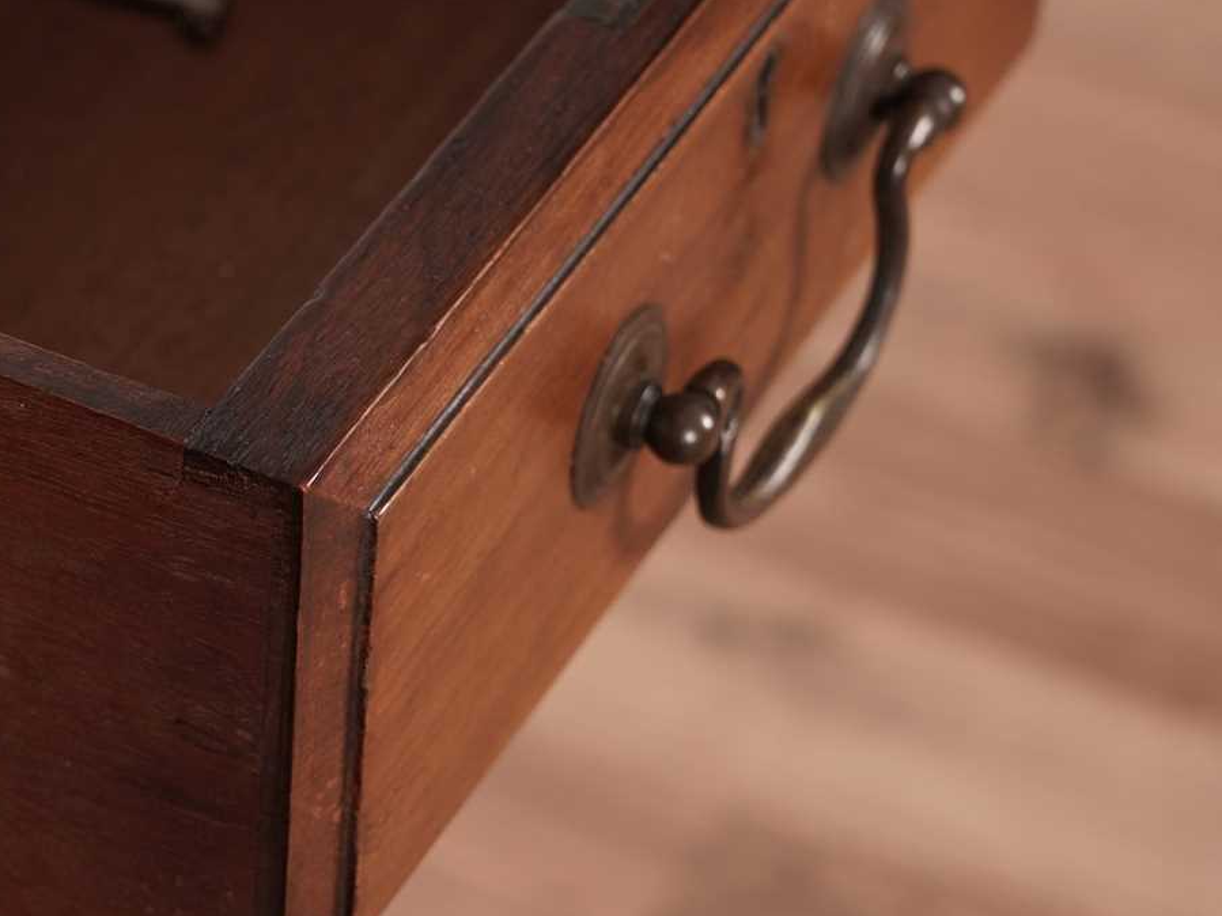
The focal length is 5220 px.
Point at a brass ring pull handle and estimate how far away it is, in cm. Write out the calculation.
Pixel: (723, 382)
Edge pixels: (593, 503), (931, 72)
Span in pixels = sqrt((931 - 593)**2 + (503 - 72)**2) = 548 px
Actual span ~ 8.0 cm
Depth = focal length * actual span / span in pixels = 5220 * 8.0 / 548 = 76.2 cm
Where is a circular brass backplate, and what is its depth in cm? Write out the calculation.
Pixel: (615, 404)
Edge pixels: (578, 506), (651, 306)
Span in pixels = sqrt((651 - 578)**2 + (506 - 306)**2) = 213 px
Actual span ~ 3.0 cm
Depth = focal length * actual span / span in pixels = 5220 * 3.0 / 213 = 73.5 cm
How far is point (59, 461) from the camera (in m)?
0.667
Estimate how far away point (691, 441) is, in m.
0.725
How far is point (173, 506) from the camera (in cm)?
66.4
